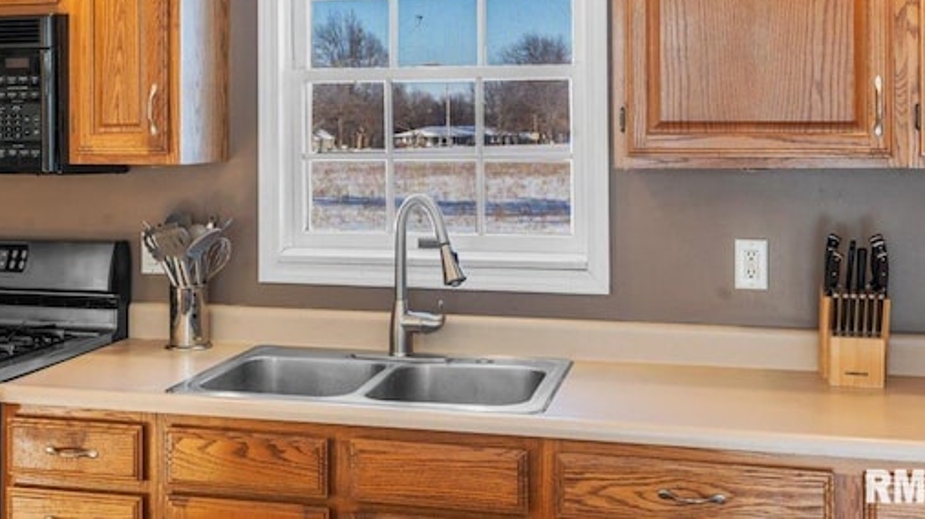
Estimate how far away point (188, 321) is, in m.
2.80
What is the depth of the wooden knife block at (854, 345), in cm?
237.5
